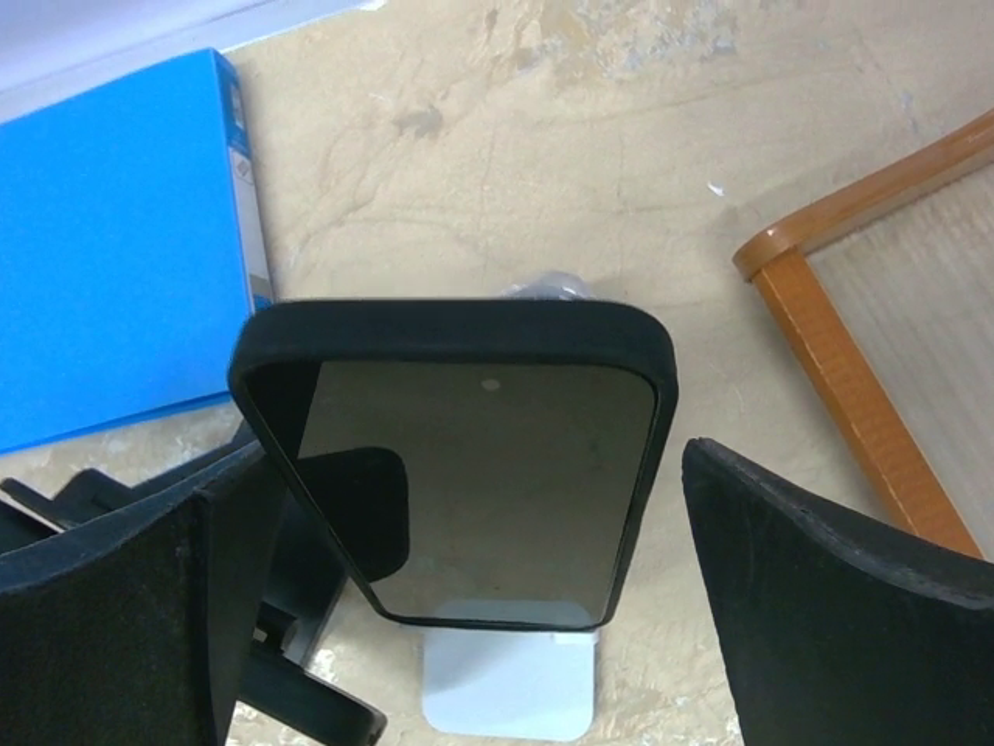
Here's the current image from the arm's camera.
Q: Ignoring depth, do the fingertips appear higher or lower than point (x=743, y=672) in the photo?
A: In the photo, the fingertips appear higher than point (x=743, y=672).
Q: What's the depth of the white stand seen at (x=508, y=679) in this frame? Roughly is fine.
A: Maybe 10 in.
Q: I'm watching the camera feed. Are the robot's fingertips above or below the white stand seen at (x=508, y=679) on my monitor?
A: The robot's fingertips appear above the white stand seen at (x=508, y=679) in the picture.
